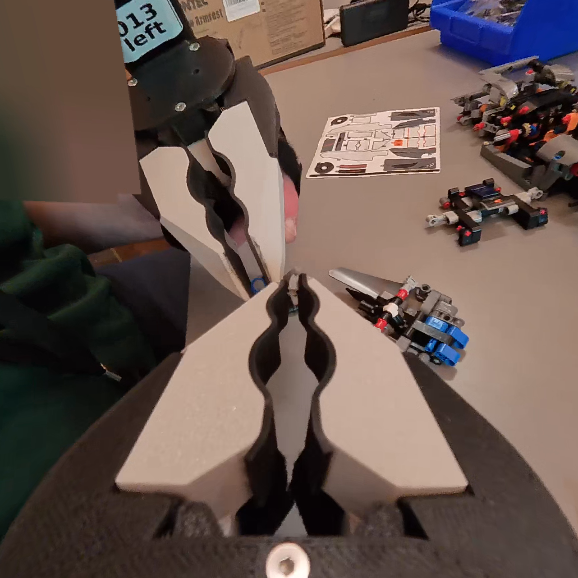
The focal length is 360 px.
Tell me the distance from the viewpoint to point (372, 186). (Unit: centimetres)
40.8 cm
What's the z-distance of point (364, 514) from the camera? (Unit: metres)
0.067 m
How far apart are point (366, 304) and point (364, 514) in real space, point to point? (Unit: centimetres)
21.4 cm
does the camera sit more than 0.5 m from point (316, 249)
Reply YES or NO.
NO
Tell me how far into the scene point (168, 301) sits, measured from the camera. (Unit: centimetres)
38.5 cm
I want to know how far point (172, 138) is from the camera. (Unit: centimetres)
20.3 cm
